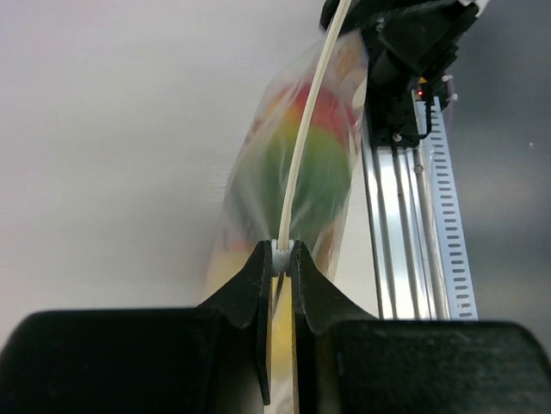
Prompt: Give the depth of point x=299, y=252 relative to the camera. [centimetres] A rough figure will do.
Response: Its depth is about 13 centimetres.

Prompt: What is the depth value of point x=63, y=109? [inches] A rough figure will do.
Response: Maybe 15 inches.

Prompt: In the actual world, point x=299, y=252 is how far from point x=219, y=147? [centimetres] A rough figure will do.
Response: ~31 centimetres

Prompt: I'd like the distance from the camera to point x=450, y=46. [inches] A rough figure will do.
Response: It's roughly 14 inches from the lens.

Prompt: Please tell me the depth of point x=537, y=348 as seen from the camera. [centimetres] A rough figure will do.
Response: It's about 3 centimetres away.

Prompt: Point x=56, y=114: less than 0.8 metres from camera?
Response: Yes

